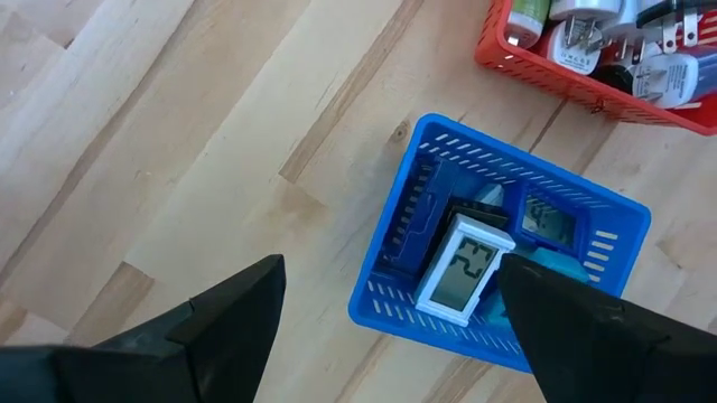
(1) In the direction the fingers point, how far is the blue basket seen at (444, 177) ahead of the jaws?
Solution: around 0.086 m
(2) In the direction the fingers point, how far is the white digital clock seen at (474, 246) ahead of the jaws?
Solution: around 0.092 m
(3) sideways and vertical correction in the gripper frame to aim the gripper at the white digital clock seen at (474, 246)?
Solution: 0.054 m to the right / 0.038 m down
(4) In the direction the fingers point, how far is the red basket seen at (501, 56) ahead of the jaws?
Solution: around 0.127 m
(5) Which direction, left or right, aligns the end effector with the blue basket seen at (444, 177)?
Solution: right
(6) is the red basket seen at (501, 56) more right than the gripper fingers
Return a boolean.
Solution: true
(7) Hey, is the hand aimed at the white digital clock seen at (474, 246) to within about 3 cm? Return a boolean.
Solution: false
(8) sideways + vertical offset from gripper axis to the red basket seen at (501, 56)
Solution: 0.069 m to the right / 0.065 m up
